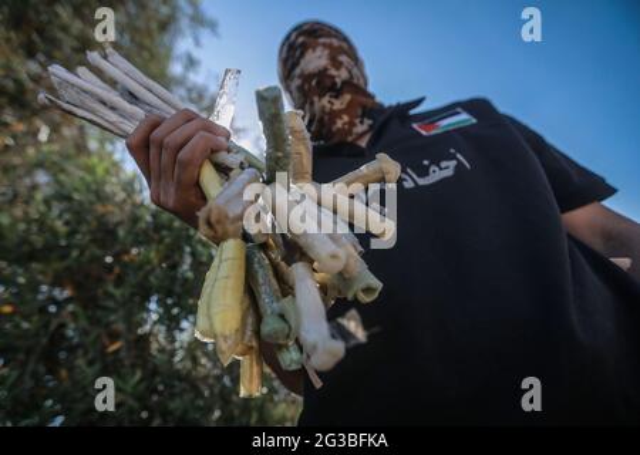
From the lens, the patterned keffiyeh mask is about 1.4 m away.
